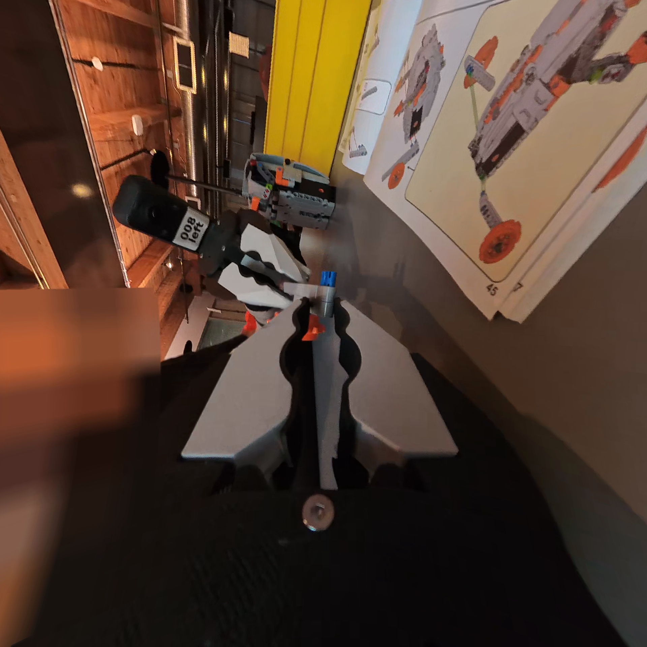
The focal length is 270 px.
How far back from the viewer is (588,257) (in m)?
0.063

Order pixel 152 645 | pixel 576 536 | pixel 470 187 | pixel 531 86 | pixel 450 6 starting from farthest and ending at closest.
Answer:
pixel 450 6, pixel 470 187, pixel 531 86, pixel 576 536, pixel 152 645

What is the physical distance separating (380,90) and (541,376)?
21.8cm

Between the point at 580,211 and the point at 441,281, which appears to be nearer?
the point at 580,211

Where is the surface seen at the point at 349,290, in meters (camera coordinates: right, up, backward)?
(0.024, 0.030, -0.244)

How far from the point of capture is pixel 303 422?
0.968ft

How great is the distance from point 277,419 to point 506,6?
0.519ft

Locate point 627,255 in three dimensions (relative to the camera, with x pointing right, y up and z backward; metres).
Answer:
(0.063, 0.014, -0.056)

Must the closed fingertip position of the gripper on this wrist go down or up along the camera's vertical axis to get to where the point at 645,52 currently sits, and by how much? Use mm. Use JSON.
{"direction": "up", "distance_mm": 44}

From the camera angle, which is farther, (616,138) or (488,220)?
(488,220)

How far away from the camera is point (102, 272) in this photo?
3.142m

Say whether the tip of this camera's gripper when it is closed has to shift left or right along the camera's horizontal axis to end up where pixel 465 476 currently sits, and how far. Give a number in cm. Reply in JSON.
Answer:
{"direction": "right", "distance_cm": 3.3}

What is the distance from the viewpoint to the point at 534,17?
84 mm

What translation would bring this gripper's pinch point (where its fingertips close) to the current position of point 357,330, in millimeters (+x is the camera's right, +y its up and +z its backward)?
(15, -16, 47)

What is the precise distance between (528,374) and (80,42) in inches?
227.91

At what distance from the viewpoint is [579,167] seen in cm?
6.6

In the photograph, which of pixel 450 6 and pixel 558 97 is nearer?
pixel 558 97

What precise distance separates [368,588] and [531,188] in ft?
0.336

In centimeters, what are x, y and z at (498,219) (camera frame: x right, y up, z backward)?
(5.7, 3.4, -8.8)

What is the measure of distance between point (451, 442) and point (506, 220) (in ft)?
0.227

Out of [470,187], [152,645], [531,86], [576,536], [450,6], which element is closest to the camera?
[152,645]

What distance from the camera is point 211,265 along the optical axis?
277 mm

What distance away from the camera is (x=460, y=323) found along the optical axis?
101mm

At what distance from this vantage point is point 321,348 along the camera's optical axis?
1.052 feet

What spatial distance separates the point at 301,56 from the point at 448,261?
0.373m

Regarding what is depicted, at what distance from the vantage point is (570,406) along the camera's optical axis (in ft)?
0.206

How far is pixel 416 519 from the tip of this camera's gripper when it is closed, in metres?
0.116
